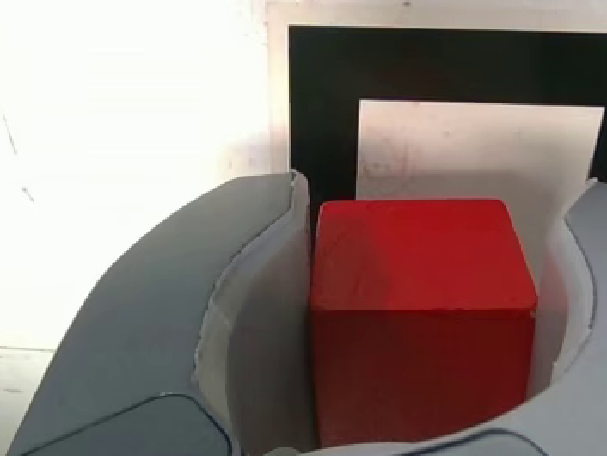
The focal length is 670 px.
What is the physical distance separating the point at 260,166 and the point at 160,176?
0.029 meters

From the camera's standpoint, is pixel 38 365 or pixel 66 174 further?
pixel 38 365

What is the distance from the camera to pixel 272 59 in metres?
0.169

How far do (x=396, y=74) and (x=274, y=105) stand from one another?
3.2 cm

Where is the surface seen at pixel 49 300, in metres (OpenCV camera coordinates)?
(-0.082, 0.023, 0.216)

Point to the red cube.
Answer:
[422, 319]

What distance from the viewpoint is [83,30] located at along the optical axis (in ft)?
0.554

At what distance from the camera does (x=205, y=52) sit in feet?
0.556

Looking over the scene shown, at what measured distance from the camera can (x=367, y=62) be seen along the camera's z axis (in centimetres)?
16.7

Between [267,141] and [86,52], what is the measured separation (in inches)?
2.02

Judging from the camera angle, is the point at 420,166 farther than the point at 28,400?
No

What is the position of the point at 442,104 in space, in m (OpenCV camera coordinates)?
(0.035, -0.031, 0.171)

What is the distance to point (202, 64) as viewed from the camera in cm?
17.1

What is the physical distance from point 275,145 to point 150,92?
36mm

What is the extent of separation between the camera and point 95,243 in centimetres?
20.2

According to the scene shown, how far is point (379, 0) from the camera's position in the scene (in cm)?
15.9

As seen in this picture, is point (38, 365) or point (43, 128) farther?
point (38, 365)

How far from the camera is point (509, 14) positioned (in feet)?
0.520
